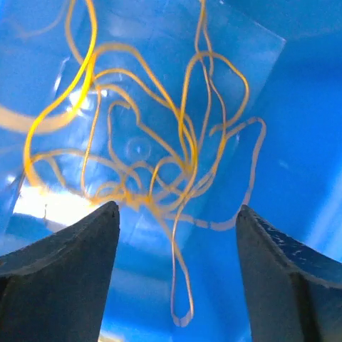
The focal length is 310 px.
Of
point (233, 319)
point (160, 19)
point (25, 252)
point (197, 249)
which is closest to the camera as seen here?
point (25, 252)

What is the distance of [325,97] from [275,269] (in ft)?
0.334

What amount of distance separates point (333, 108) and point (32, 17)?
0.132 metres

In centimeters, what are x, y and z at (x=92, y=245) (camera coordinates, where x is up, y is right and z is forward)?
(-2.5, -2.6, 10.6)

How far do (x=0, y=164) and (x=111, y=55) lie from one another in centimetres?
9.2

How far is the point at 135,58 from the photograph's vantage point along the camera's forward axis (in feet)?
0.650

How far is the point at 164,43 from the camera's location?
19.8cm

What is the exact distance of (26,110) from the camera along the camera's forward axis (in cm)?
17.1

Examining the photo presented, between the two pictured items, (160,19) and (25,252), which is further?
(160,19)

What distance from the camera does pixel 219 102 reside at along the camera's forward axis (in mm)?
211

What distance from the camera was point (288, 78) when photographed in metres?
0.183

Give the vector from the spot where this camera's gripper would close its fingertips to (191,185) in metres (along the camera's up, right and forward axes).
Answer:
(0.008, 0.012, 0.076)

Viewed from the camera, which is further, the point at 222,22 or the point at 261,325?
the point at 222,22

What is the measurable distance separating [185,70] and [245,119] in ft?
0.179

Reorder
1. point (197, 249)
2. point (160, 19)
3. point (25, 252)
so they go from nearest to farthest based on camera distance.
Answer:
point (25, 252) < point (160, 19) < point (197, 249)

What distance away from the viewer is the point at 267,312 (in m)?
0.085

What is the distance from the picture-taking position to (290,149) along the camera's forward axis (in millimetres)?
156

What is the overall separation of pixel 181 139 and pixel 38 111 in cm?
9.3

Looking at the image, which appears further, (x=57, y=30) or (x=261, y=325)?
(x=57, y=30)

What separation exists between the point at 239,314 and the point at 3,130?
144 mm

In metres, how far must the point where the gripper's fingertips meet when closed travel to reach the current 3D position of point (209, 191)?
0.083

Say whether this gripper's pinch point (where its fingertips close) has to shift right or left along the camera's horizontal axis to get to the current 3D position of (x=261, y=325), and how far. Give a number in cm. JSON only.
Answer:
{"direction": "right", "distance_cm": 2.4}

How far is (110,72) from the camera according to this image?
19.9 centimetres

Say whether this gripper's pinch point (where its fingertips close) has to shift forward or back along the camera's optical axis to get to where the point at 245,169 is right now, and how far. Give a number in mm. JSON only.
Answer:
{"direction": "forward", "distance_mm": 45}

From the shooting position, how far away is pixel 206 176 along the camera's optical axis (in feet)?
0.738

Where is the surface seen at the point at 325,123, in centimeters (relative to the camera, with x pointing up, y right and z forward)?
(2.2, 7.2, 13.8)

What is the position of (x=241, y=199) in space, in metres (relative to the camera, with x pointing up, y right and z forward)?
(-0.018, 0.043, 0.187)
